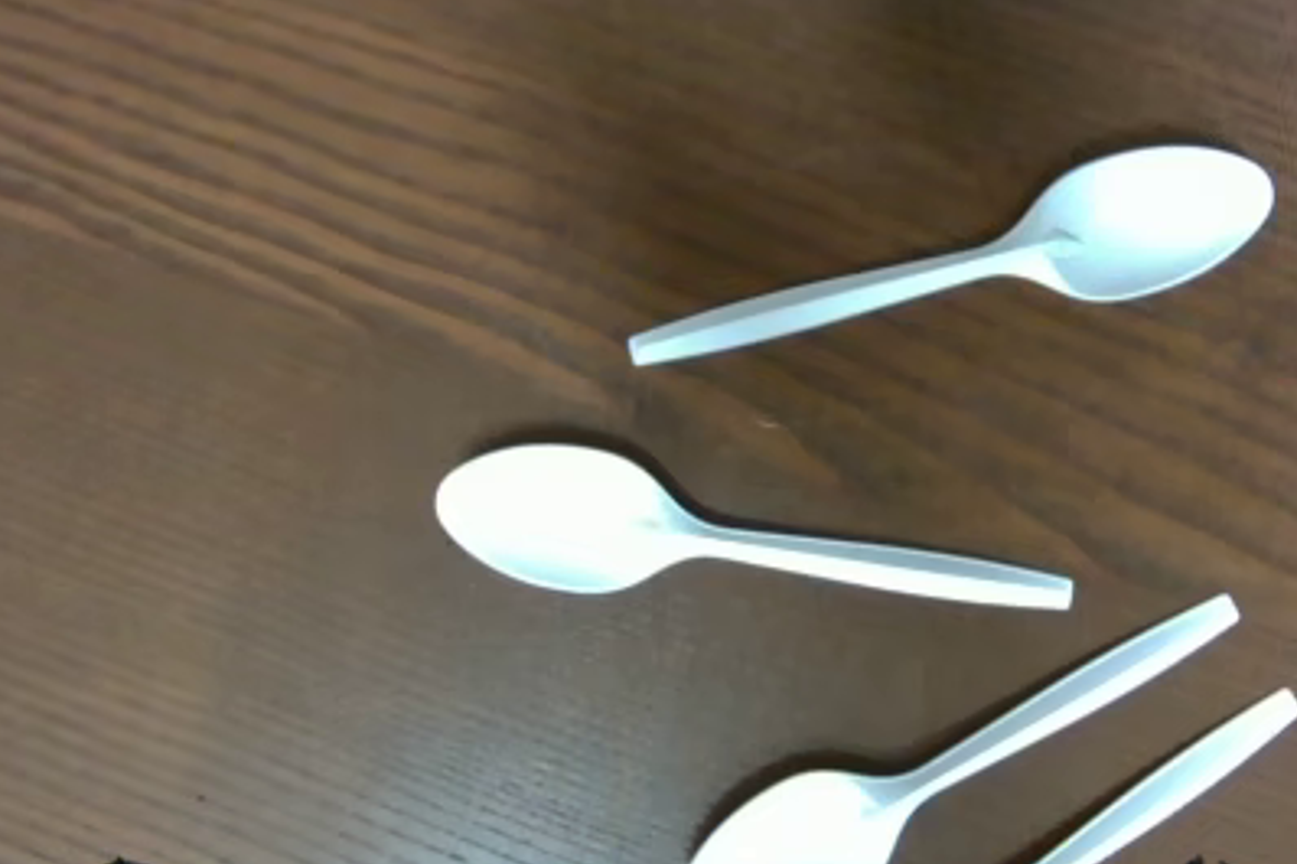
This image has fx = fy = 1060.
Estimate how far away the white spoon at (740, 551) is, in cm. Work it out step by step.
Real size ≈ 15.5 cm
Edge pixels: (438, 491), (1010, 606)
Size in the image = √((1010 - 438)² + (606 - 491)²) = 583 px
Depth = focal length × real size / size in the image = 1060 × 15.5 / 583 = 28.2 cm
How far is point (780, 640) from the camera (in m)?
0.285
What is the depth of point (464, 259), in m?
0.289
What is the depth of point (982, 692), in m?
0.284
